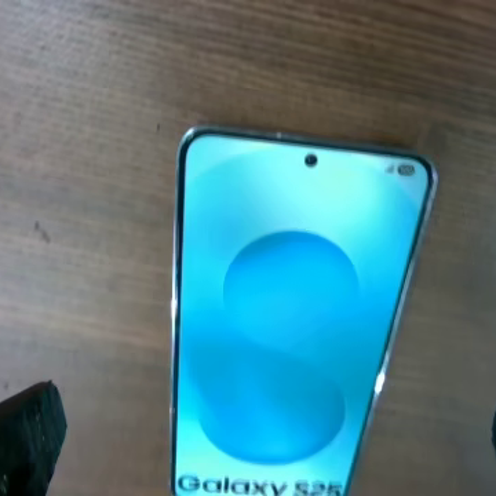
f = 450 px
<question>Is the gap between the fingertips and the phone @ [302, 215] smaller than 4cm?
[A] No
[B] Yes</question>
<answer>A</answer>
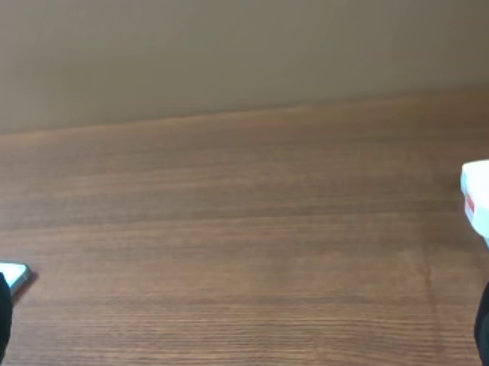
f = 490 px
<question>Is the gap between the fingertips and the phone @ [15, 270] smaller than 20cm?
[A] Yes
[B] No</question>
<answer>B</answer>
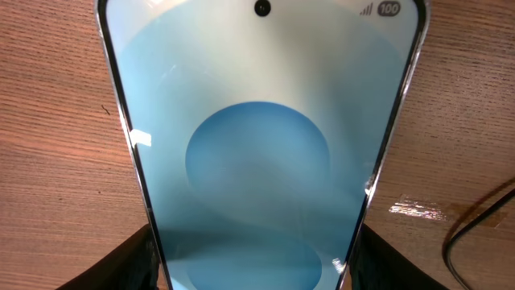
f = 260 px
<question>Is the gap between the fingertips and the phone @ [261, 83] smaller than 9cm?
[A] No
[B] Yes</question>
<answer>B</answer>
